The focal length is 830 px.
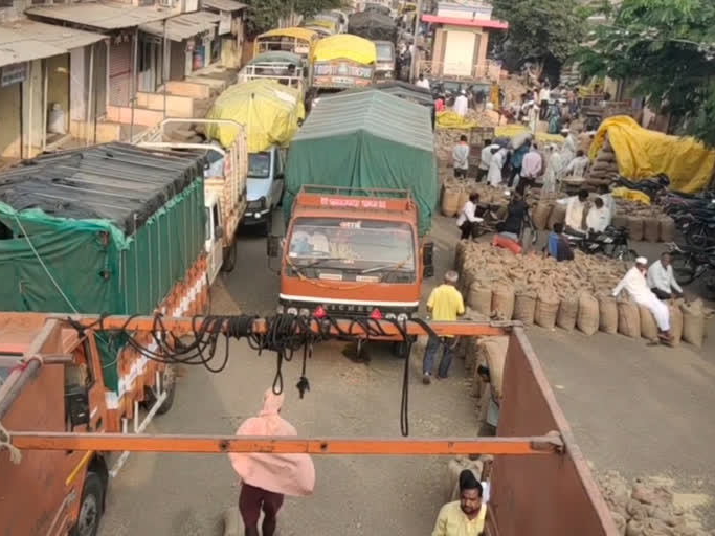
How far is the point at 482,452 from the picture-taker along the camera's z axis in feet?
12.3

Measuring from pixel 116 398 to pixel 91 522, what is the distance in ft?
3.34

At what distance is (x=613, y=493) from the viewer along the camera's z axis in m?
6.94

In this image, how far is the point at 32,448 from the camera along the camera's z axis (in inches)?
145

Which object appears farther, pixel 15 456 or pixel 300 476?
pixel 300 476

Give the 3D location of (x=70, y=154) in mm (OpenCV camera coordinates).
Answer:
(-3460, -1370, 9951)

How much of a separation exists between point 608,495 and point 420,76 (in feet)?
120

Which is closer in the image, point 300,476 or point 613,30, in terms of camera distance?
point 300,476

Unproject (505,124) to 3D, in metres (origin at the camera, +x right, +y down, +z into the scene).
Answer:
(5.74, -5.60, 32.29)

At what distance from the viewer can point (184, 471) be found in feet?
26.3

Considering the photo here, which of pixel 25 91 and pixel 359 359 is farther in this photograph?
pixel 25 91

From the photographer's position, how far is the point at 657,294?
12940 millimetres

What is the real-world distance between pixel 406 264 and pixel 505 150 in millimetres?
10920

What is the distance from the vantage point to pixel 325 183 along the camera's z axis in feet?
39.6

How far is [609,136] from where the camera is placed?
21.9 m

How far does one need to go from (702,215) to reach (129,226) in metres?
13.1

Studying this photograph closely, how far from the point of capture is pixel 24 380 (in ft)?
13.5

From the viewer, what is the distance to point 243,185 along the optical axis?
15616 mm

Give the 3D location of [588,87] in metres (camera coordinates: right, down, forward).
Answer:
(11.31, -8.83, 40.64)

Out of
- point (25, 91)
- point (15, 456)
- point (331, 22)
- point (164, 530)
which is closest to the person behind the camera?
point (15, 456)

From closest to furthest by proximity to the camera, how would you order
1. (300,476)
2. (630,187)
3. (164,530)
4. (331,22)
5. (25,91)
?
(300,476), (164,530), (25,91), (630,187), (331,22)

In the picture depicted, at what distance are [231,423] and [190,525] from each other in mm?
1920

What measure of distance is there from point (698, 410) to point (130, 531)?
693 cm
